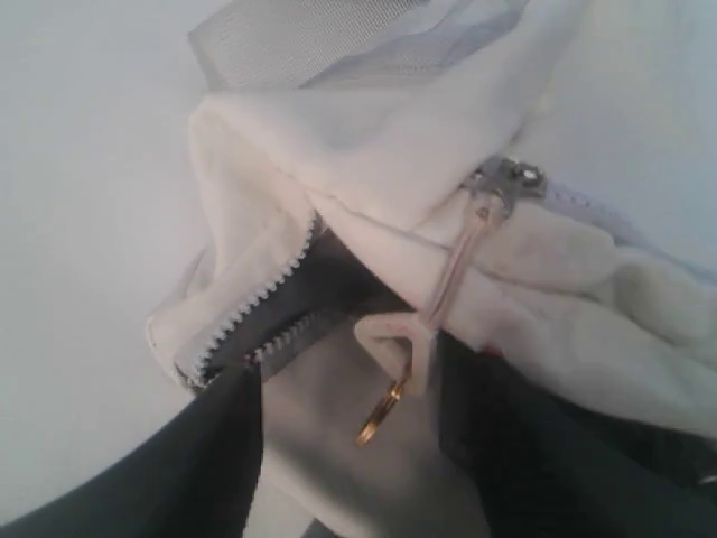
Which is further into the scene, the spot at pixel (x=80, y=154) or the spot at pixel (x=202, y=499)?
The spot at pixel (x=80, y=154) sits farther back.
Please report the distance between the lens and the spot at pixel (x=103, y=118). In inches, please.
Roughly 10.2 inches.
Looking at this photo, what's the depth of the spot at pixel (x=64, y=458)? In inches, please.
6.5 inches, roughly.
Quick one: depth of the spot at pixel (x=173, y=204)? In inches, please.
9.2 inches or so.
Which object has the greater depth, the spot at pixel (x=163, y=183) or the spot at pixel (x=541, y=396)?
The spot at pixel (x=163, y=183) is further away.
